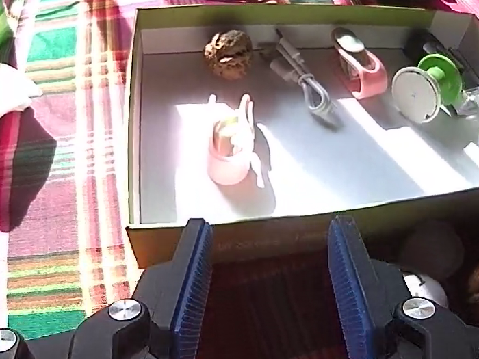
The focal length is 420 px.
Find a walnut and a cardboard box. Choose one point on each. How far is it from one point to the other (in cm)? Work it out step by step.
Walnut: pixel (228, 55), depth ≈ 22.9 cm
Cardboard box: pixel (392, 173), depth ≈ 21.4 cm
Difference across the image ≈ 10.8 cm
Depth difference = 22.9 − 21.4 = 1.5 cm
Total distance = √(difference across the image² + depth difference²) = √(10.8² + 1.5²) = 10.9 cm
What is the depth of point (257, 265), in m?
0.172
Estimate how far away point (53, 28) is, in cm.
26.6
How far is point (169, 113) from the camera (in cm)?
22.2
